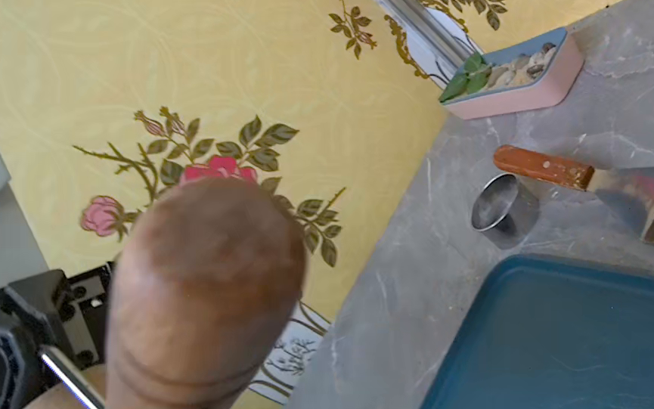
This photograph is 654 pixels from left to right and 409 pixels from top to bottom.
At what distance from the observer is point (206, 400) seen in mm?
95

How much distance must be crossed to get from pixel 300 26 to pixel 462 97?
0.28 m

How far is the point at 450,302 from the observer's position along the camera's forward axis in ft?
1.74

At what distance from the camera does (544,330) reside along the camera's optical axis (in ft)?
1.29

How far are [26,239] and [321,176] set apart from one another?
565mm

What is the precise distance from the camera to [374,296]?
2.284 feet

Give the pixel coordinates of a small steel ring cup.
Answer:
[505,203]

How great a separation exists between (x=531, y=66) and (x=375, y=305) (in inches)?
13.90

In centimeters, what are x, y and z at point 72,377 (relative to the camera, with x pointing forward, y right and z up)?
(21.9, -8.7, -5.7)

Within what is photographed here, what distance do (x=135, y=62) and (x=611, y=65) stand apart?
1.994 ft

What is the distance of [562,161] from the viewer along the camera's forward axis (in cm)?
43.2

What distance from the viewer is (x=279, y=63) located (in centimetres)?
80.4

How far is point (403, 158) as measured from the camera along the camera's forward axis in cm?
88.3

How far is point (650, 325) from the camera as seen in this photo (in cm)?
31.0

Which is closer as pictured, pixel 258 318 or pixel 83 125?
pixel 258 318

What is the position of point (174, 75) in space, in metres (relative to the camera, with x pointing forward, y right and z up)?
(0.757, -0.199, 0.167)

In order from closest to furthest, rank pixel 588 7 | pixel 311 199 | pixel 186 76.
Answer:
pixel 588 7, pixel 186 76, pixel 311 199

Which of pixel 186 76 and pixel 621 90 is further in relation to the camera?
pixel 186 76
